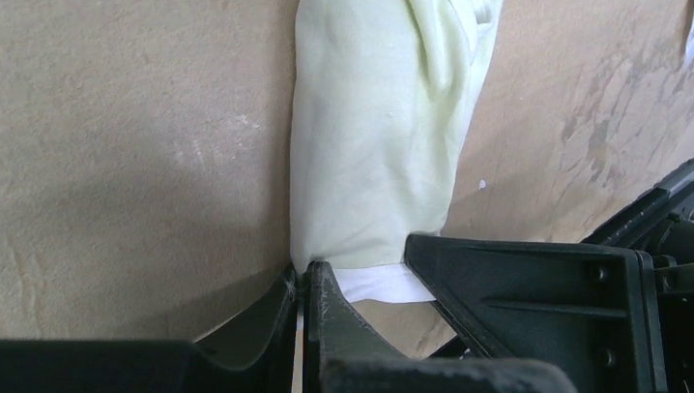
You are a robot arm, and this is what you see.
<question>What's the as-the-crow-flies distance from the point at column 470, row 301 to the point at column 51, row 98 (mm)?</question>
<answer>147 mm</answer>
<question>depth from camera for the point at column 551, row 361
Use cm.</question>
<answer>15.2 cm</answer>
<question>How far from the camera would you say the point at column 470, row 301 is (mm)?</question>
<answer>161 mm</answer>
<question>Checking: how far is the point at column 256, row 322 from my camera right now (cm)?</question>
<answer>9.1 cm</answer>
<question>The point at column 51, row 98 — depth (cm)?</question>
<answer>9.0 cm</answer>
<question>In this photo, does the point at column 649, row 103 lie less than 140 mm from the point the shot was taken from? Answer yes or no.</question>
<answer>no</answer>
